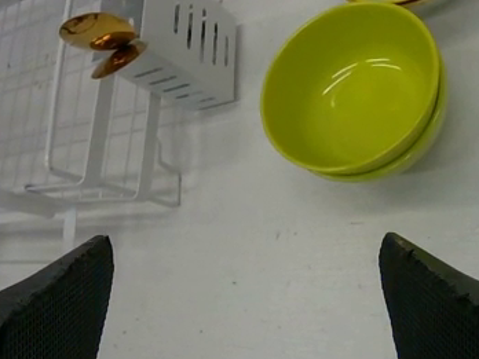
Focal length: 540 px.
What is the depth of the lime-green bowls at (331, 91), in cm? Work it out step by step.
True size ≈ 11.5 cm
Edge pixels: (262, 91), (445, 91)
Apparent size = 445 − 262 = 183 px
Depth = focal length × true size ÷ apparent size = 540 × 11.5 ÷ 183 = 33.9 cm
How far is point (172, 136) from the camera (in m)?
0.500
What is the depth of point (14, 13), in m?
0.714
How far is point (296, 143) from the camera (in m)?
0.358
